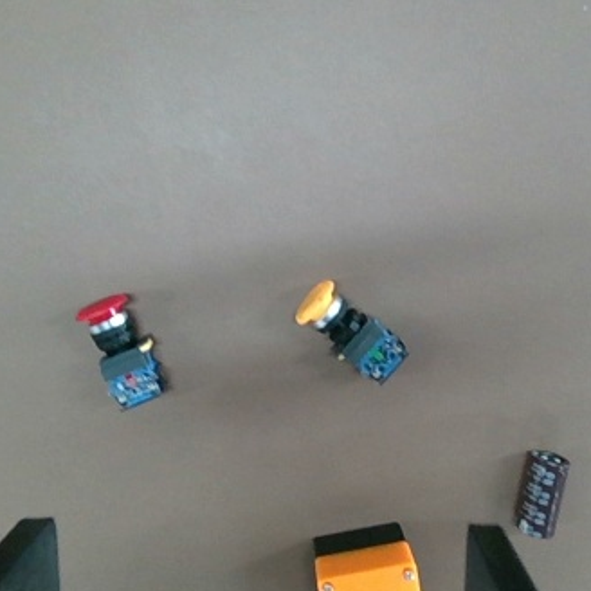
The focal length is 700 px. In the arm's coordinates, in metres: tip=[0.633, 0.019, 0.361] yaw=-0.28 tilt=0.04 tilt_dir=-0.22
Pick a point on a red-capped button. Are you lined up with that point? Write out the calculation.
Red-capped button: at (107, 307)
Spot straight below the gripper: (274, 313)
Gap right in the image: about -0.118 m
Gap up in the image: about 0.010 m
Image right, in the arm's axes = (cos(yaw), sin(yaw)) = (cos(-0.28), sin(-0.28)) = (0.961, -0.276)
Image up, in the arm's axes = (-sin(yaw), cos(yaw)) = (0.276, 0.961)
Move = gap right * image right + gap up * image up = -0.118 * (0.961, -0.276) + 0.010 * (0.276, 0.961) = (-0.111, 0.042) m
Goal = tip + move = (0.633, 0.019) + (-0.111, 0.042) = (0.522, 0.061) m
Length of the move = sqrt((-0.111)^2 + 0.042^2) = 0.119 m
Lined up (within 0.02 m)? 0.119 >= 0.02, so no
